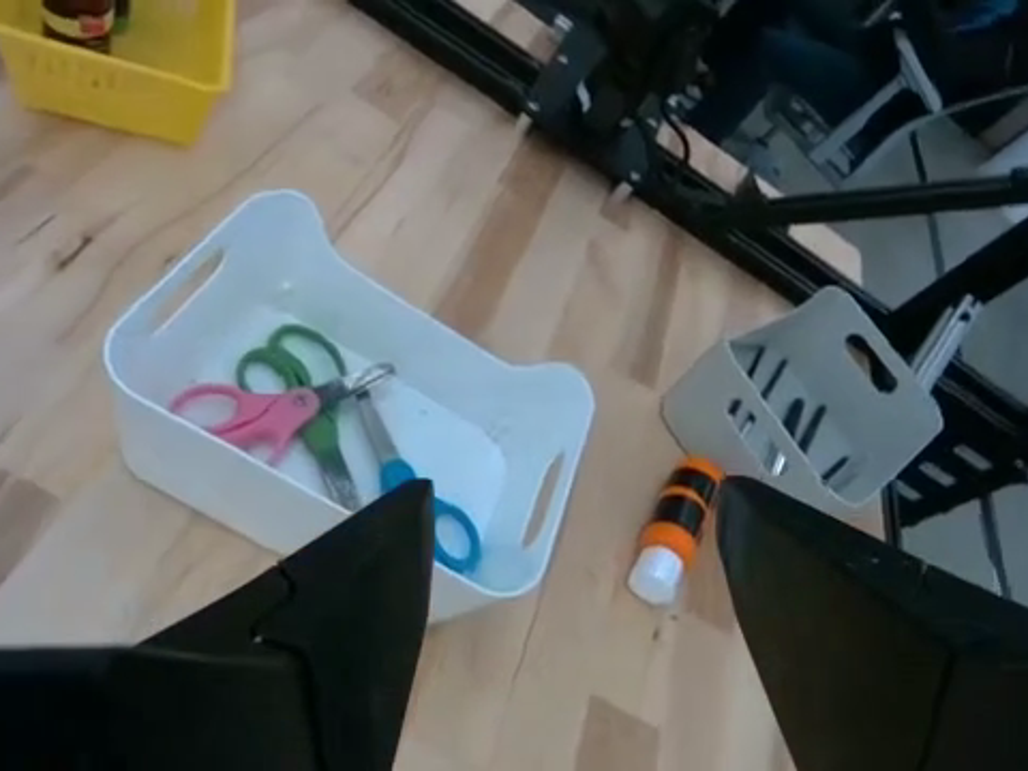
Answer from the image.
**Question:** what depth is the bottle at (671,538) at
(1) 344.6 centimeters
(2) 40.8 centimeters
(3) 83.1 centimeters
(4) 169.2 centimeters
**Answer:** (2) 40.8 centimeters

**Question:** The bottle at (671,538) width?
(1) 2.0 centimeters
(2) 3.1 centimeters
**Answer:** (2) 3.1 centimeters

